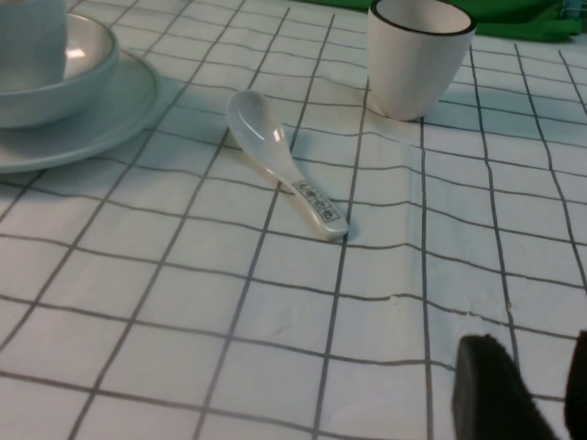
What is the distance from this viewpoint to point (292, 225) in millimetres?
334

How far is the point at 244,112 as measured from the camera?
1.259 feet

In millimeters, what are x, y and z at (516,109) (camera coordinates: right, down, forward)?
(191, -94, 465)

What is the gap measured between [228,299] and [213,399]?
0.058m

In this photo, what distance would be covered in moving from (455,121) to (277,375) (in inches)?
10.93

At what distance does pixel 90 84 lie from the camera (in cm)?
35.4

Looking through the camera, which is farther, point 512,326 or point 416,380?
point 512,326

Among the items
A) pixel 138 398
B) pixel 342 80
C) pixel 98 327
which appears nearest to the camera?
pixel 138 398

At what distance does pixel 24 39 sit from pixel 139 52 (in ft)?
0.485

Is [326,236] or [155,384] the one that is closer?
[155,384]

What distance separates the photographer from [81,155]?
1.141 ft

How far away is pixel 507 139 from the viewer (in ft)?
1.403

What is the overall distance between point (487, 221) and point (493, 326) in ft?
0.287

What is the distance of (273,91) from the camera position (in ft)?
1.498

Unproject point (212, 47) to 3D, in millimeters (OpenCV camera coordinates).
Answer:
(-72, -155, 510)

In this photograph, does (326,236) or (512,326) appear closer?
(512,326)

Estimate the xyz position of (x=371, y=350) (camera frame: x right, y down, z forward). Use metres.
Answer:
(0.038, 0.064, 0.268)

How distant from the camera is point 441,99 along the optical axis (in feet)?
1.533

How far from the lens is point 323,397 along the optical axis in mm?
247

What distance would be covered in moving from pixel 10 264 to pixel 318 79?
28.4 centimetres

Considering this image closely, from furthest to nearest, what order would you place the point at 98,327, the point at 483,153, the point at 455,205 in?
the point at 483,153
the point at 455,205
the point at 98,327

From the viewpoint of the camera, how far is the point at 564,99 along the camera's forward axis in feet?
1.594

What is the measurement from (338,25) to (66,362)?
438mm
